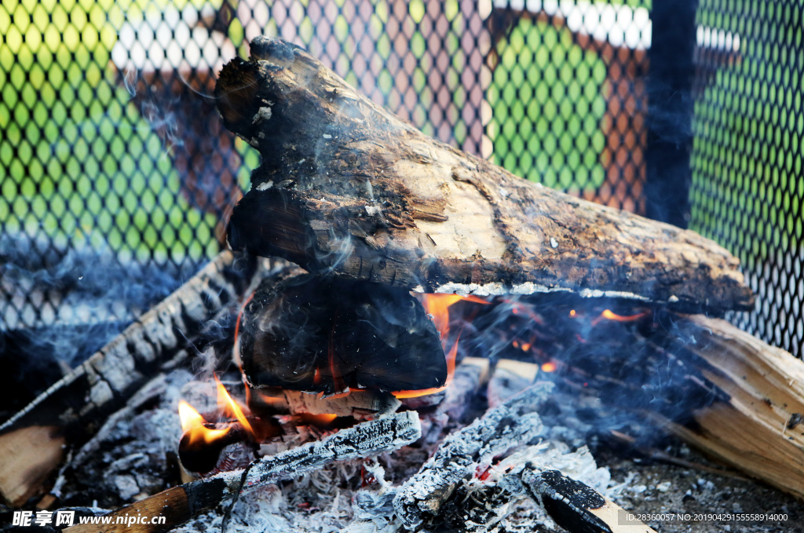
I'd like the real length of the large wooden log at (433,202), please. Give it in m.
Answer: approx. 0.37 m
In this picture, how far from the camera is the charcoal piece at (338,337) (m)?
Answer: approx. 0.43 m
